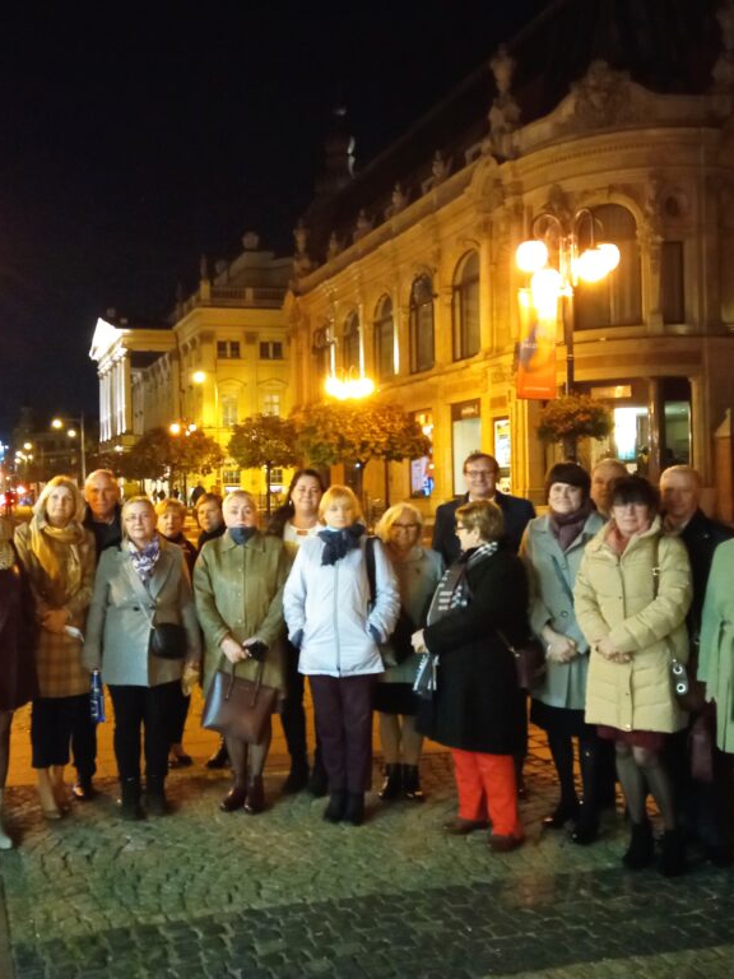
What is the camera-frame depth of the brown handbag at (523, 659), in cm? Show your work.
Opposite edges: (506, 636), (527, 692)
Real span across the view: about 28.3 cm
Apparent span = sqrt((527 - 506)^2 + (692 - 636)^2) = 60 px
Focal length: about 1020 px
Depth = focal length * real span / apparent span = 1020 * 28.3 / 60 = 481.1 cm
